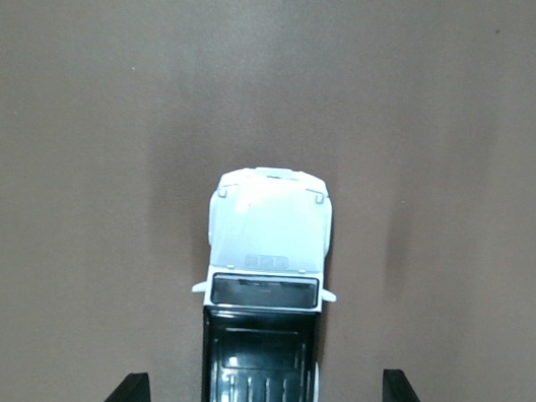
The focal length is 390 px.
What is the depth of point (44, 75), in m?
0.18
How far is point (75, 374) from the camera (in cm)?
19.8
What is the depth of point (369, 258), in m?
0.19
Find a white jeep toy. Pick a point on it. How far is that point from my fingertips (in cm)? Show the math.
Where the fingertips would meet: at (268, 379), depth ≈ 16.4 cm
White jeep toy: at (265, 317), depth ≈ 14.4 cm
Forward = object depth - fingertip depth = 14.4 - 16.4 = -2.0 cm
Right of the fingertips ≈ 0.0 cm
Down from the fingertips ≈ -3.1 cm
Straight-line distance = √(forward² + right² + down²) = √((-2.0)² + 0.0² + (-3.1)²) = 3.7 cm
